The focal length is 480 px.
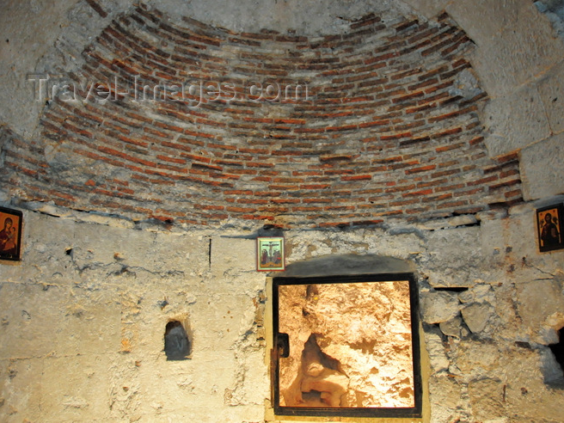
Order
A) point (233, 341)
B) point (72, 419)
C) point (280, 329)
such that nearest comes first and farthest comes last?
point (72, 419)
point (233, 341)
point (280, 329)

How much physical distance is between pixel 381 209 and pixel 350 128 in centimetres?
86

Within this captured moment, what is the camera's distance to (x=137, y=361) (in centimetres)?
423

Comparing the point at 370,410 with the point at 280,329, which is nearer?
the point at 370,410

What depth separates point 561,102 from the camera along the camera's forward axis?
11.6ft

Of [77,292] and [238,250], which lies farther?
[238,250]

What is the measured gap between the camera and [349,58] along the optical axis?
4.63m

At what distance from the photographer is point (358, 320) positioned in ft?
23.3

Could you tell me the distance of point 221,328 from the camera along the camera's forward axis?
454 centimetres

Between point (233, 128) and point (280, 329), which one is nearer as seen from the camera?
point (233, 128)

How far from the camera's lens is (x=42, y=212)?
12.5 ft

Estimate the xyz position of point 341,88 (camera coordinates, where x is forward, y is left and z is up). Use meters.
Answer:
(4.71, -0.59, 1.21)

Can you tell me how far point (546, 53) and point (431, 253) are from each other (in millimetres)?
1895

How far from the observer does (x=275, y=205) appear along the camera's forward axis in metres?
4.84

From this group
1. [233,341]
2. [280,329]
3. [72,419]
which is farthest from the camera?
[280,329]

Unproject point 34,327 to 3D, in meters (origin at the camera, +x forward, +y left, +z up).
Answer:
(3.59, 1.87, -0.88)

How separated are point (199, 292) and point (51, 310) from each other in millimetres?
1310

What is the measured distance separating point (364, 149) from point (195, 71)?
70.7 inches

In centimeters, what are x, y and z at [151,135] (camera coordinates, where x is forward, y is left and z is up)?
(447, 122, 71)

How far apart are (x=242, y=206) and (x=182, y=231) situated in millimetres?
649

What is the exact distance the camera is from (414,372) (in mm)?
4312

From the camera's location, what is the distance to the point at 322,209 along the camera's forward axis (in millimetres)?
4816

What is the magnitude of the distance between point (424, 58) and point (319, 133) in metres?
1.19
